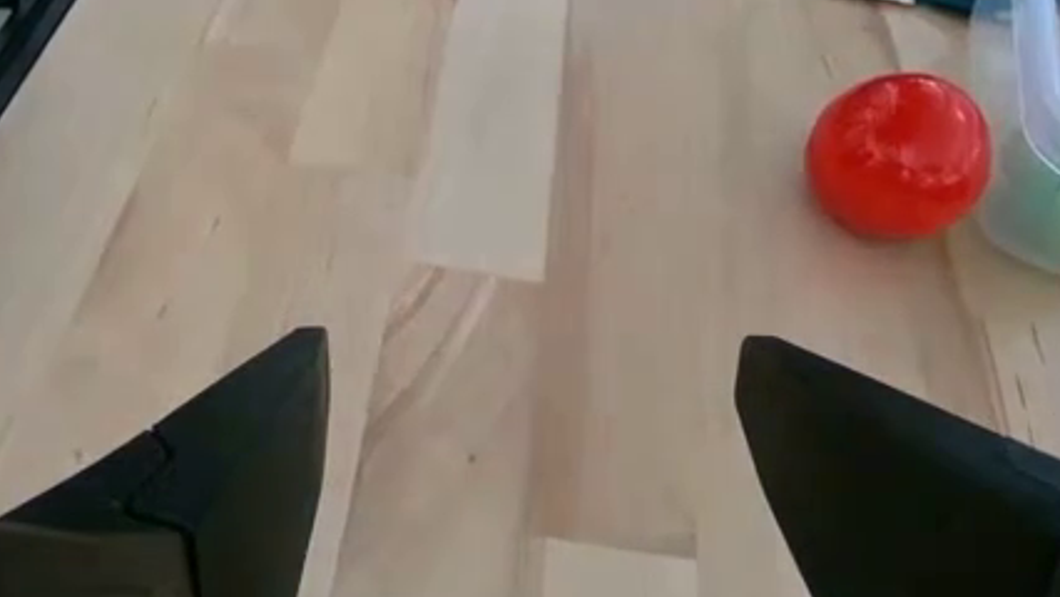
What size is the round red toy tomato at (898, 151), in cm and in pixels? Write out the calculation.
Actual size ≈ 5.2 cm
Edges: (898, 75), (898, 237)
Size in the image = 237 − 75 = 162 px
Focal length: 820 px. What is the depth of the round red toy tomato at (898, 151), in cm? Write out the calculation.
Depth = focal length × actual size / size in the image = 820 × 5.2 / 162 = 26.3 cm
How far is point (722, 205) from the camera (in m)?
0.282
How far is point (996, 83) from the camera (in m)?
0.326
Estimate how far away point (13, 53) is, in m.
0.303
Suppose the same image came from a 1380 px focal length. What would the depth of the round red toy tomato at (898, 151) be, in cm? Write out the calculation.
Depth = focal length × actual size / size in the image = 1380 × 5.2 / 162 = 44.3 cm
